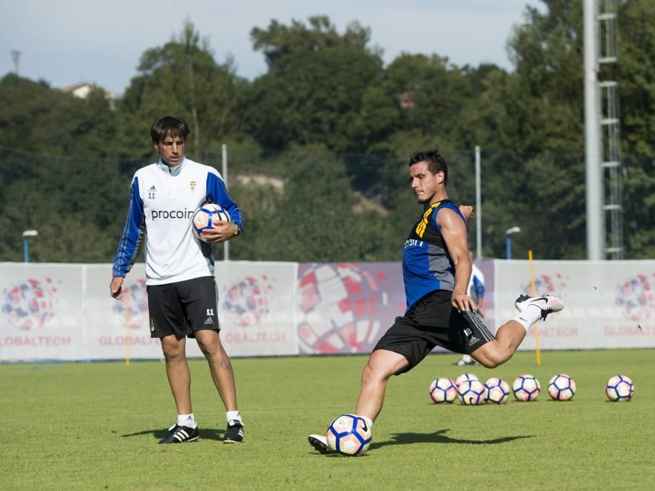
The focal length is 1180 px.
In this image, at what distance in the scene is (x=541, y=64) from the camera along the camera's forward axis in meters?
48.7

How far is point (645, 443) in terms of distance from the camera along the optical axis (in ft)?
26.5

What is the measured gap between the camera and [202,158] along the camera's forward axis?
26053mm

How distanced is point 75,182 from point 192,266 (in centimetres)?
1813

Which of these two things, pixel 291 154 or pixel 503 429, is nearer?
pixel 503 429

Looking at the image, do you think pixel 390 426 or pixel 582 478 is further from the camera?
pixel 390 426

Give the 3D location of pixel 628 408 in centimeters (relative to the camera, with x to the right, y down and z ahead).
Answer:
(281, 152, 1097)

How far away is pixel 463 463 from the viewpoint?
23.3 ft

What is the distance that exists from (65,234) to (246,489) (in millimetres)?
20613

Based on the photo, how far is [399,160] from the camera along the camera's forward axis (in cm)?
2718

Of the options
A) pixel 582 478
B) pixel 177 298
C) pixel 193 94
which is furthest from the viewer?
pixel 193 94

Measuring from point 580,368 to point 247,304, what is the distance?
748 centimetres

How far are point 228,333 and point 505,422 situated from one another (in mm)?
13703

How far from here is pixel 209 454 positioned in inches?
305

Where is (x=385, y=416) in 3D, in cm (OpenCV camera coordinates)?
(53, 154, 1062)

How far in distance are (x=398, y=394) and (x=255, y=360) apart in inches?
387

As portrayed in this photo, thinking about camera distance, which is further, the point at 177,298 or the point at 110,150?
the point at 110,150

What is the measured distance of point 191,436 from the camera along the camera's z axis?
28.1ft

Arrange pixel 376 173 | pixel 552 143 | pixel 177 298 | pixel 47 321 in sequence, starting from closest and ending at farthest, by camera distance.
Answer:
pixel 177 298
pixel 47 321
pixel 376 173
pixel 552 143

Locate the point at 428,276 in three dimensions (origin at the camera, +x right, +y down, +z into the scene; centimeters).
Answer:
(68, 21, 798)

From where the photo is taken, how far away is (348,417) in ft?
24.7

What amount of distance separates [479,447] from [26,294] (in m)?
16.2

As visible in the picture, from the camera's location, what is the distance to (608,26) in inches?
1336
